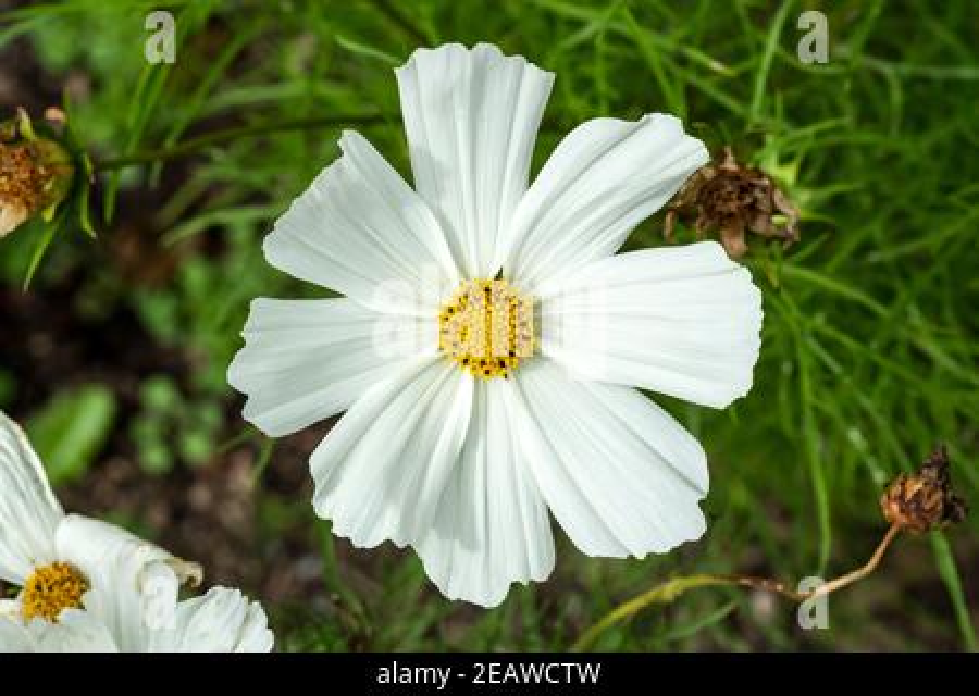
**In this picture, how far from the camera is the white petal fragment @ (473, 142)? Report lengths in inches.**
11.1 in

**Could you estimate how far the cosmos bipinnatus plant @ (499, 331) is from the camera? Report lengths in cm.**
29.1 cm

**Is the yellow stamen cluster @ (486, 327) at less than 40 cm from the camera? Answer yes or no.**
yes

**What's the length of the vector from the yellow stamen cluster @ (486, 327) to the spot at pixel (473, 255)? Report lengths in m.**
0.010 m

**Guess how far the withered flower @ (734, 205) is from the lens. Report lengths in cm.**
29.0 cm

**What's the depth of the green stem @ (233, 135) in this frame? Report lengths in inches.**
12.3 in

